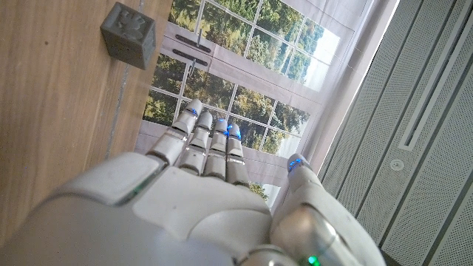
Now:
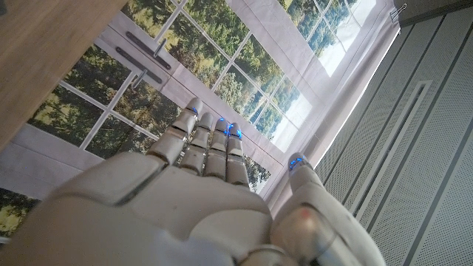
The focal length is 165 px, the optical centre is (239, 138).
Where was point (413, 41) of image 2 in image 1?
out of view
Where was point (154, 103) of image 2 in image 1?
[206, 82]
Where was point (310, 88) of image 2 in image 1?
[334, 19]
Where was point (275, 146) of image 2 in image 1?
[309, 88]
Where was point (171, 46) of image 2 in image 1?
[206, 33]
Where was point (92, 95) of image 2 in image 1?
[169, 90]
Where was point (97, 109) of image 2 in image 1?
[174, 98]
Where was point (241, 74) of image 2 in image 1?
[264, 33]
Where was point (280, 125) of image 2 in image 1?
[310, 68]
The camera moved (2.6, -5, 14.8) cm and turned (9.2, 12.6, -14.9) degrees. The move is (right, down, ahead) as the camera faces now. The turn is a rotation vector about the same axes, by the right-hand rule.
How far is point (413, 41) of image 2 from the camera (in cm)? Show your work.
Match in image 1: out of view, so can't triangulate
Depth by eye: about 158.1 cm
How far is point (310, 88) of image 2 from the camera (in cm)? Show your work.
Match in image 1: (334, 19)
Lens distortion: small, but non-square pixels can throw off triangulation
Depth by eye: about 71.5 cm
